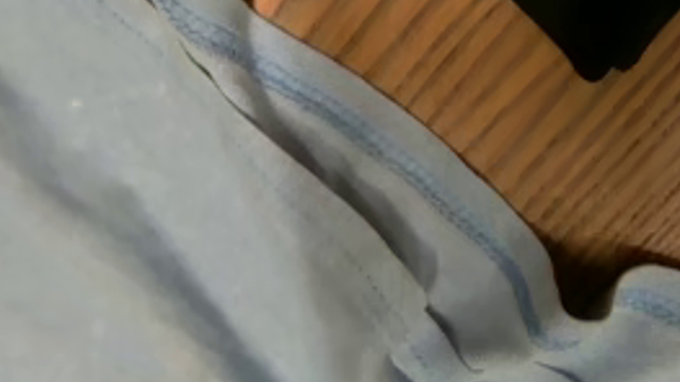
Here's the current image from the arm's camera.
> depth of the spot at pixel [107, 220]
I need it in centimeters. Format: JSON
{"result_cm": 23.2}
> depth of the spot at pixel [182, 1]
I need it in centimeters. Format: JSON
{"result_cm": 19.9}
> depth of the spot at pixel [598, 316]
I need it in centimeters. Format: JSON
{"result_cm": 21.6}
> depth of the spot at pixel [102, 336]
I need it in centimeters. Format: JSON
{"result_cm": 24.6}
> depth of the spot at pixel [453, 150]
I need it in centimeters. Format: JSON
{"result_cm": 21.0}
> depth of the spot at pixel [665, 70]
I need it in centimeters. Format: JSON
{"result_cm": 19.4}
